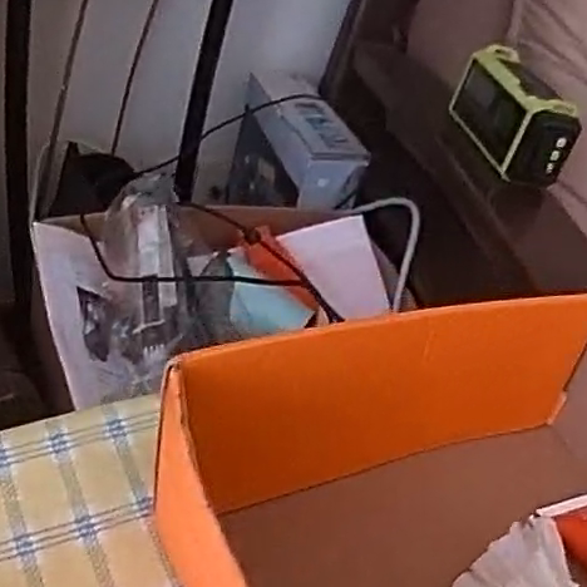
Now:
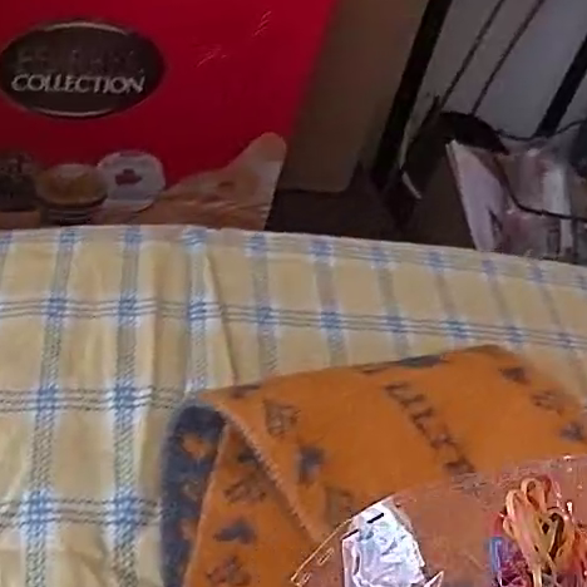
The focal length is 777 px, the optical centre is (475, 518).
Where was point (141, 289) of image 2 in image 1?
out of view
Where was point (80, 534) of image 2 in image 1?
out of view
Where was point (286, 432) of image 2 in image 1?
out of view
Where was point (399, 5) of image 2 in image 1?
out of view
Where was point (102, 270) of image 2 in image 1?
out of view
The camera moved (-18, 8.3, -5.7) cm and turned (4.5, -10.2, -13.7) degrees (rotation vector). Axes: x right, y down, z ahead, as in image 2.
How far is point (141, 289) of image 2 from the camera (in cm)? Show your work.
Same point in image 1: out of view, so can't triangulate
Depth by eye ≈ 28.4 cm
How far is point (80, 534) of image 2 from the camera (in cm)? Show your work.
Same point in image 1: out of view, so can't triangulate
Depth by eye ≈ 22.1 cm
